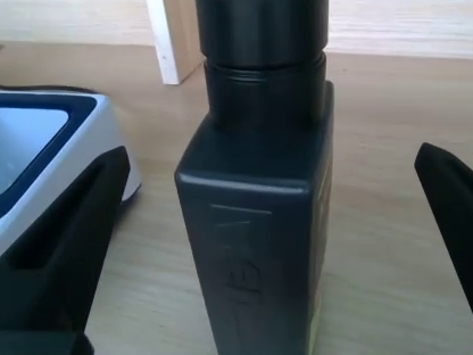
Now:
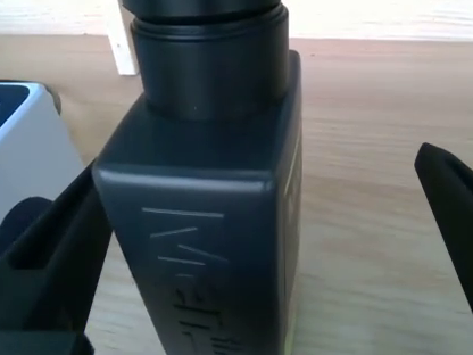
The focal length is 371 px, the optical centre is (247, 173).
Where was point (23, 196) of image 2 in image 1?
hidden
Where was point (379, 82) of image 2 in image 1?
[408, 98]
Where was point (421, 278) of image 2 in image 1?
[437, 283]
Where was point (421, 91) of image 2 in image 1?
[448, 108]
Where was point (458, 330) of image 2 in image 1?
[469, 331]
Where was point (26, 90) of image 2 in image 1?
[94, 101]
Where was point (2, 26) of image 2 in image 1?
[59, 36]
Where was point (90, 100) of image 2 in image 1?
[137, 107]
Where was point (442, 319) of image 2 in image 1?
[454, 320]
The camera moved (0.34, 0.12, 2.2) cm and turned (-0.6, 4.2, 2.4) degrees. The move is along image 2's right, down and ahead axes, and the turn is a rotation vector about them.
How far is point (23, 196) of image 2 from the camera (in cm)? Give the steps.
Same point in image 1: hidden, so can't triangulate
Depth ≈ 16.1 cm
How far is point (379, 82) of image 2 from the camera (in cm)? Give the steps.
Same point in image 1: (408, 98)
Lens distortion: small
Without the rotation = (408, 98) rotated by (0.6, -4.2, -2.4) degrees = (374, 90)
Disparity in y = 90 − 82 = 8 px, too small to triangulate
Depth ≈ 29.3 cm
